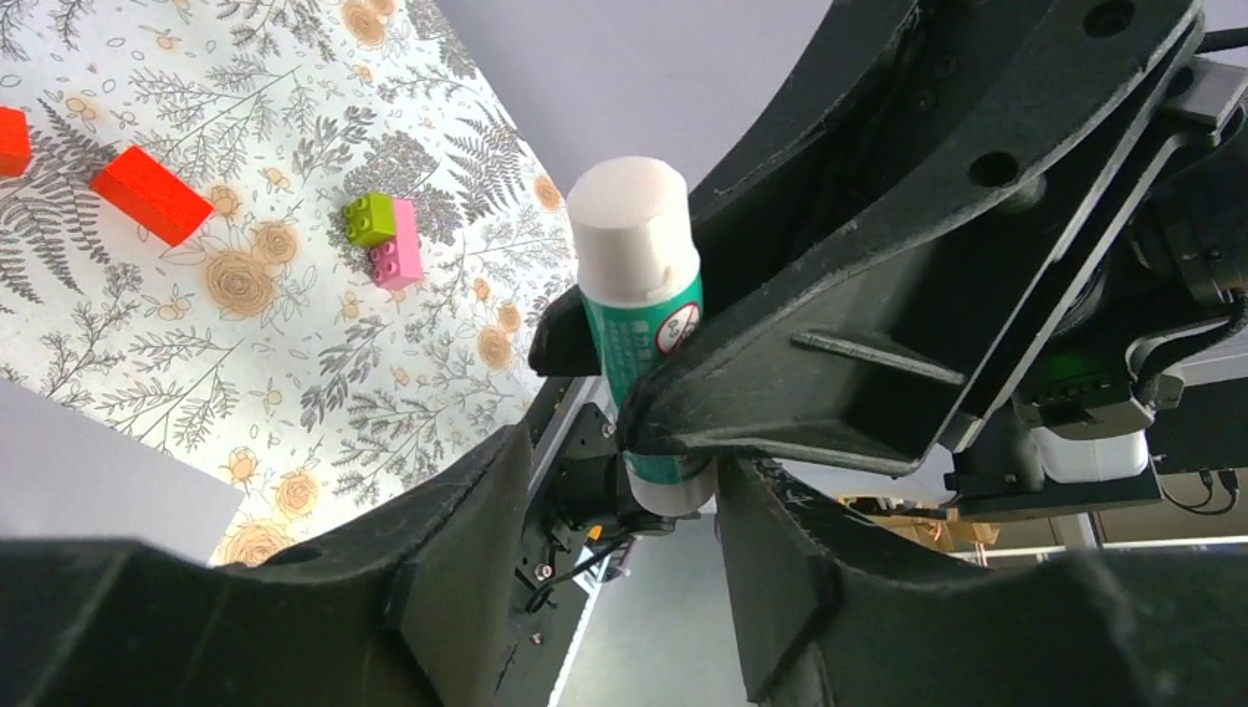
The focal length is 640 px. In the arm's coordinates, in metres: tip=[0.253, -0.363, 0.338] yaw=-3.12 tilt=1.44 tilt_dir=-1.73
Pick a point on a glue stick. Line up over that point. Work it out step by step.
Glue stick: at (639, 279)
Going straight down, the gripper lands at: (617, 439)
Offset right in the image ≈ -0.050 m (measured in the arm's xy plane; from this camera angle, the point appears right of the landing spot)
Offset up in the image ≈ 0.000 m
Image right, in the arm's axes = (cos(yaw), sin(yaw)) = (cos(-3.12), sin(-3.12)) = (-1.000, -0.022)
Image up, in the arm's axes = (-sin(yaw), cos(yaw)) = (0.022, -1.000)
Move = offset right × image right + offset up × image up = -0.050 × (-1.000, -0.022) + 0.000 × (0.022, -1.000) = (0.050, 0.001) m
Target = tip + move = (0.253, -0.363) + (0.050, 0.001) = (0.303, -0.362) m
Length of the move = √(0.050² + 0.001²) = 0.050 m
Lined up already (within 0.02 m)? 0.050 ≥ 0.02, so no
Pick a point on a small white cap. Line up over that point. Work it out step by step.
Small white cap: at (630, 195)
Going straight down, the gripper lands at: (617, 439)
Offset right in the image ≈ -0.056 m (measured in the arm's xy plane; from this camera angle, the point appears right of the landing spot)
Offset up in the image ≈ 0.009 m
Image right, in the arm's axes = (cos(yaw), sin(yaw)) = (cos(-3.12), sin(-3.12)) = (-1.000, -0.022)
Image up, in the arm's axes = (-sin(yaw), cos(yaw)) = (0.022, -1.000)
Move = offset right × image right + offset up × image up = -0.056 × (-1.000, -0.022) + 0.009 × (0.022, -1.000) = (0.056, -0.008) m
Target = tip + move = (0.253, -0.363) + (0.056, -0.008) = (0.309, -0.371) m
Length of the move = √(0.056² + (-0.008)²) = 0.057 m
Lined up already (within 0.02 m)? 0.057 ≥ 0.02, so no
